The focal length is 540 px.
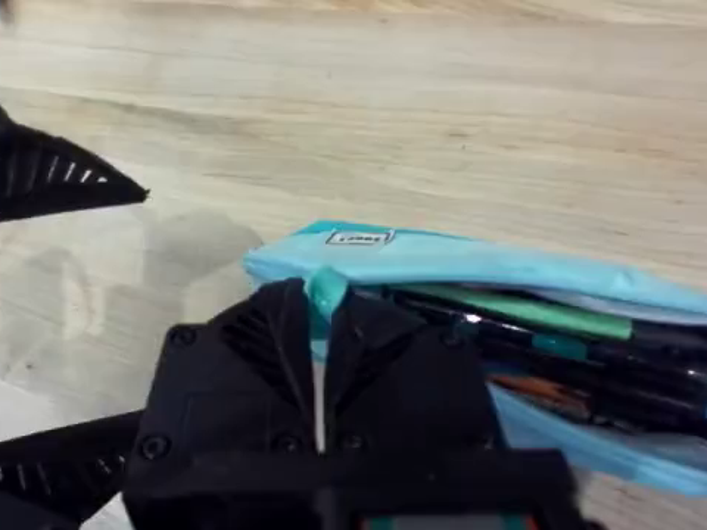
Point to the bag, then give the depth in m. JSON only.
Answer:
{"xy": [544, 354], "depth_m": 0.220}

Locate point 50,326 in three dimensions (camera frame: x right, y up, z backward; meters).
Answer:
(-0.222, -0.045, -0.380)

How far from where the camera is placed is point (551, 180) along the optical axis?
0.311 meters

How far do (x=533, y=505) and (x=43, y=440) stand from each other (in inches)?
7.77

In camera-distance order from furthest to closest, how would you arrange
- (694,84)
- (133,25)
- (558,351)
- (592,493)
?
(133,25), (694,84), (592,493), (558,351)

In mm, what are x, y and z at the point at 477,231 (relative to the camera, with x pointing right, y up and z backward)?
(71, 19, -316)

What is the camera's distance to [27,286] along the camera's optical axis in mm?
395

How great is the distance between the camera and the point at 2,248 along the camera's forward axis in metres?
0.412

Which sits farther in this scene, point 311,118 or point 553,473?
point 311,118

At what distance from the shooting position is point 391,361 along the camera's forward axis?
141 mm

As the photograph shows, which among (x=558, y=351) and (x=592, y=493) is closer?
(x=558, y=351)

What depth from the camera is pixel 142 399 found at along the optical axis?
34.5 centimetres

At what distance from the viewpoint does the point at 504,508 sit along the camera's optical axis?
9.9 cm

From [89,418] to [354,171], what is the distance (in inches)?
9.55

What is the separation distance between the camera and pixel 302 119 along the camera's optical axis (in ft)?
1.196

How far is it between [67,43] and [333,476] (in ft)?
1.599

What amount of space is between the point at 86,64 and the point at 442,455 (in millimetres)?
459

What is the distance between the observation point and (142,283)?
0.367 metres
